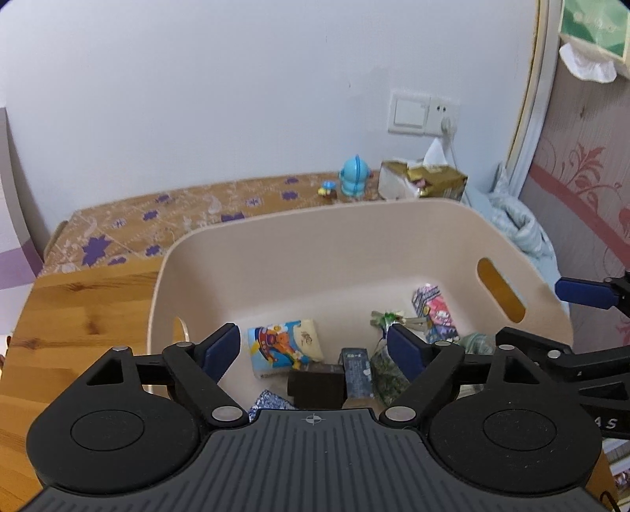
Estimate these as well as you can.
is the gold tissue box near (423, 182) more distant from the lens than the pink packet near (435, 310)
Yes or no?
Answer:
Yes.
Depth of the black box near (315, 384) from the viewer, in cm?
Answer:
The black box near (315, 384) sits about 21.9 cm away.
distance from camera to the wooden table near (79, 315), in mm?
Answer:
Approximately 291 mm.
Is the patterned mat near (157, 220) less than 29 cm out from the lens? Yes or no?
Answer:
No.
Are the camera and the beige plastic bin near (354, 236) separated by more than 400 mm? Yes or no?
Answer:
No.
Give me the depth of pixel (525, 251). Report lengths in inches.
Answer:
It's roughly 20.2 in from the lens.
